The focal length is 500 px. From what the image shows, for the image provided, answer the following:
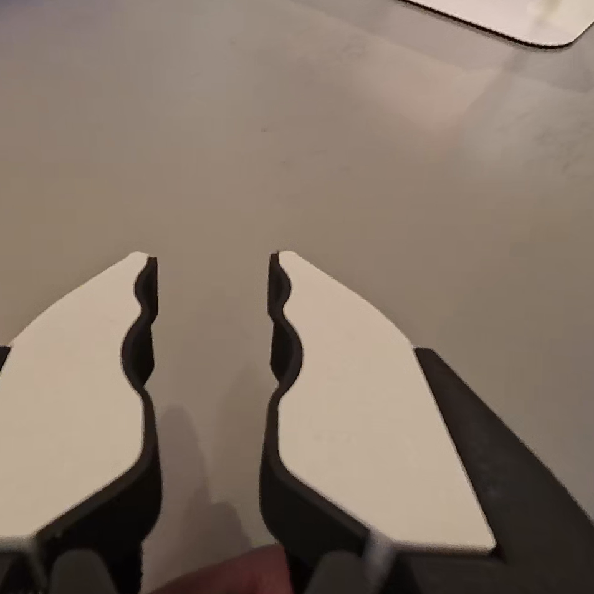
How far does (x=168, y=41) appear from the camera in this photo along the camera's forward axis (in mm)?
361

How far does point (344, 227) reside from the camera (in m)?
0.268

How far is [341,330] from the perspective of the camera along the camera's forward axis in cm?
10.1

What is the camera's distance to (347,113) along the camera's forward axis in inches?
13.07

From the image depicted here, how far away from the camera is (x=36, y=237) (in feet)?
0.766

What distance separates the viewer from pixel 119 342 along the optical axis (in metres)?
0.089

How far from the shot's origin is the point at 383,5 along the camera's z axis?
431mm

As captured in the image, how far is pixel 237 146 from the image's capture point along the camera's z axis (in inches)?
11.71
